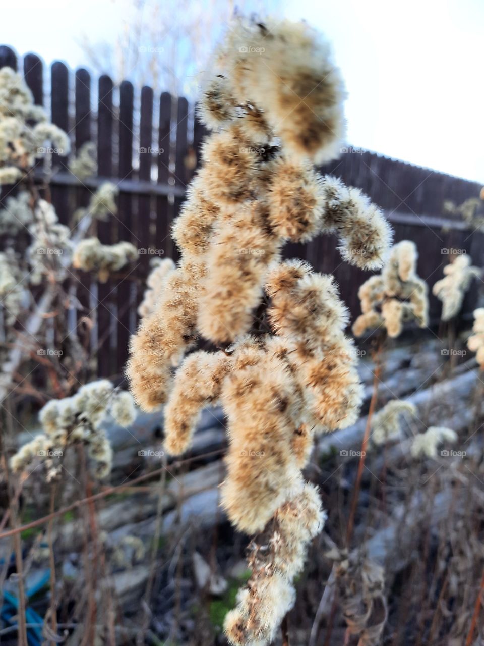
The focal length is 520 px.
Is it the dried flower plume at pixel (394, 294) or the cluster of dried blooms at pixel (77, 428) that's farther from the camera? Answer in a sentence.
In terms of distance to the camera, between the dried flower plume at pixel (394, 294) and the cluster of dried blooms at pixel (77, 428) the larger belongs to the dried flower plume.
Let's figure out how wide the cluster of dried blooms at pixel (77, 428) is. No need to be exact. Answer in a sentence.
The breadth of the cluster of dried blooms at pixel (77, 428) is about 6 cm.
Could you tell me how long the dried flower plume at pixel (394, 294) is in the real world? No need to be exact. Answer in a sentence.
At its longest, the dried flower plume at pixel (394, 294) measures roughly 9 cm.
